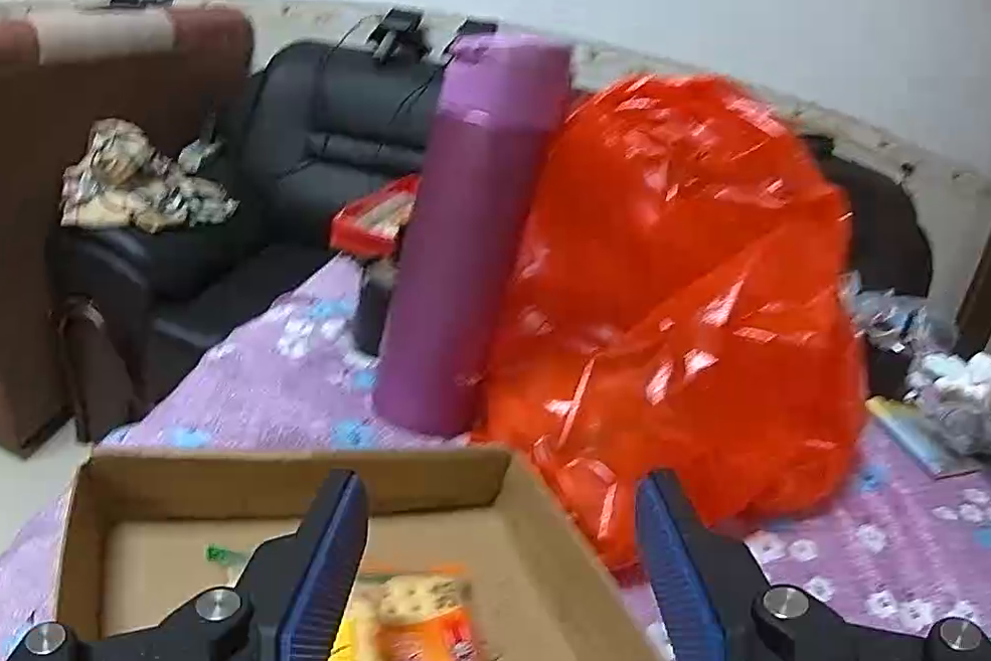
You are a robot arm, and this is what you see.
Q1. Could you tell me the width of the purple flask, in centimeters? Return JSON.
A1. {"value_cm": 6}

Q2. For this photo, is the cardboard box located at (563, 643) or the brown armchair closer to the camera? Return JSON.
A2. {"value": "cardboard box"}

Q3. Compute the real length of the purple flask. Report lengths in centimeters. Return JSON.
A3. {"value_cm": 22}

